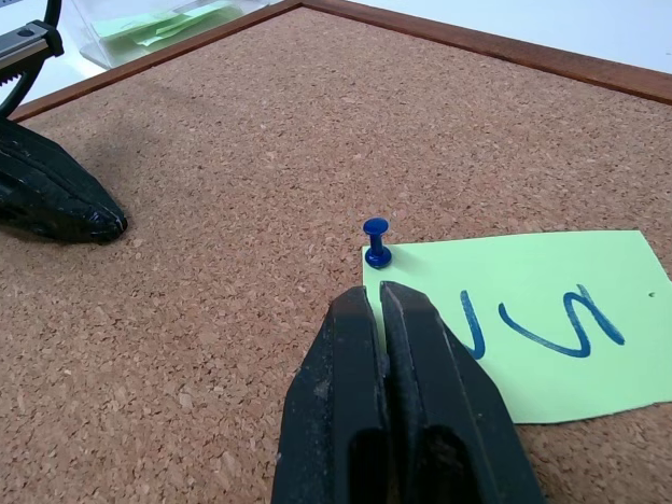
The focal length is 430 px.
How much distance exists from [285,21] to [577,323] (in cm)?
27.2

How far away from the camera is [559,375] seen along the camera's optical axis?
0.093 metres

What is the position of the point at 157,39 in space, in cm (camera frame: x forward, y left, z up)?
(31.8, 13.5, 16.1)

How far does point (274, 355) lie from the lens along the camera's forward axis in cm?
10.6

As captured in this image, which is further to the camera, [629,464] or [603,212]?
[603,212]

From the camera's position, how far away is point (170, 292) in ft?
0.415

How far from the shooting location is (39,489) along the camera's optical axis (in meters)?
0.091

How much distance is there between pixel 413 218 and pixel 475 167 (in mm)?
33

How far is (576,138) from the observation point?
151mm

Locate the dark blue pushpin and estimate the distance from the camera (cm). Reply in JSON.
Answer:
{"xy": [377, 241], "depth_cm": 11.5}

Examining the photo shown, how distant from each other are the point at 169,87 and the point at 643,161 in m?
0.227

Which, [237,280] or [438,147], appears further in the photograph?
[438,147]

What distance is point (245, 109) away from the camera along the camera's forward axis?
20.3 centimetres

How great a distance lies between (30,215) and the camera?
0.470 feet

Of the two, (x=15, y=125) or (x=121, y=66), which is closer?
(x=15, y=125)

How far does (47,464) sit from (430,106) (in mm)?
175

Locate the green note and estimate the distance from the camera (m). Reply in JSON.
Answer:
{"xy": [533, 324], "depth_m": 0.102}

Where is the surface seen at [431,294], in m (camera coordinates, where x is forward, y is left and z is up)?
(0.113, -0.025, -0.011)

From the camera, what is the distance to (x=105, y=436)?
0.320ft
